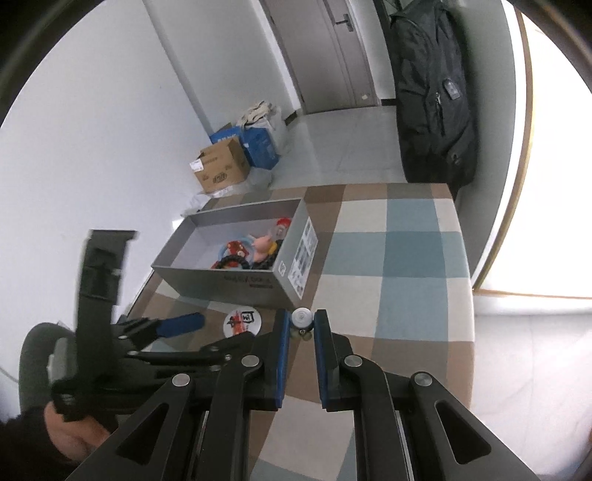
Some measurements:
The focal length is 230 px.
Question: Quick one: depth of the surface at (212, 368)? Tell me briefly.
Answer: The depth of the surface at (212, 368) is 5.0 inches.

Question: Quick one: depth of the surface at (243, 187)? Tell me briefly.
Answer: The depth of the surface at (243, 187) is 44.1 inches.

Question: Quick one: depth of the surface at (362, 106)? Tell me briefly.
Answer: The depth of the surface at (362, 106) is 76.2 inches.

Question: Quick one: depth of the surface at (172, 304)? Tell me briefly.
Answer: The depth of the surface at (172, 304) is 10.7 inches.

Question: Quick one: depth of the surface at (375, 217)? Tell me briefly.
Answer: The depth of the surface at (375, 217) is 10.4 inches.

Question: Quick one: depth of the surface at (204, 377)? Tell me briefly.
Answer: The depth of the surface at (204, 377) is 2.8 inches.

